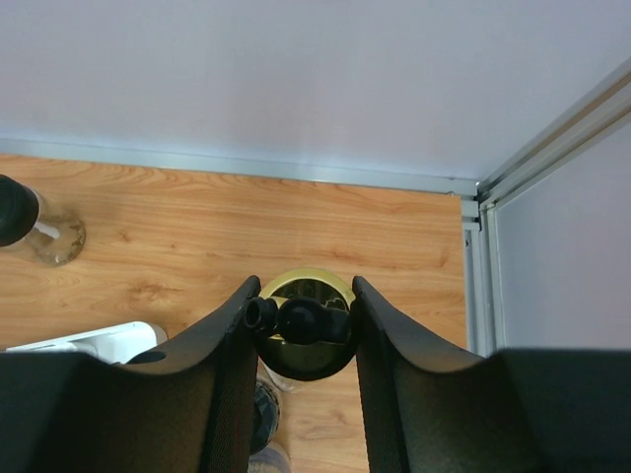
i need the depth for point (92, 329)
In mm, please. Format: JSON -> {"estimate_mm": 403}
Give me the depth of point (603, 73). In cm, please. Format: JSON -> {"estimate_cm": 30.9}
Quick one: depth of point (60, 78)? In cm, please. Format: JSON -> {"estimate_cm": 35.4}
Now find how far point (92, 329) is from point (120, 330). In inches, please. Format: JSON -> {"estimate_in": 2.3}
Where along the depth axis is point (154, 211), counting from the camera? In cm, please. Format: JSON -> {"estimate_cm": 44.4}
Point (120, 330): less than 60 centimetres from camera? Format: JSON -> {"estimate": true}
